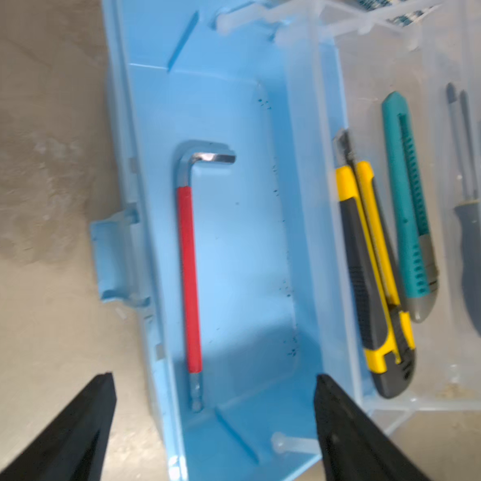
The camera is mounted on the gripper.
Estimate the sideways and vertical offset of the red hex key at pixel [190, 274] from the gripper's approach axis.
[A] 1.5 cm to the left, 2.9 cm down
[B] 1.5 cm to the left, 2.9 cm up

[A] 1.5 cm to the left, 2.9 cm down

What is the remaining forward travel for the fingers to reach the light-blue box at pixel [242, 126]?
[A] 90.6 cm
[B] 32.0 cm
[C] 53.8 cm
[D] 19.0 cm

[D] 19.0 cm

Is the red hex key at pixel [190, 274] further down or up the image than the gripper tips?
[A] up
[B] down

[A] up

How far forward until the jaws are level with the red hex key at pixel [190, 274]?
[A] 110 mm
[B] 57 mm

[A] 110 mm

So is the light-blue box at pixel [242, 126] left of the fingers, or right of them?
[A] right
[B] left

[A] right

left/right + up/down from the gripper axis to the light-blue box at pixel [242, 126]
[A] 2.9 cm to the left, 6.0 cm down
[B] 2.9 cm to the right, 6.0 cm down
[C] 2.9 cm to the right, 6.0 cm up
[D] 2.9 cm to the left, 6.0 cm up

[C] 2.9 cm to the right, 6.0 cm up

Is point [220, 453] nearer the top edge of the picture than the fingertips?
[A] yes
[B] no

[B] no

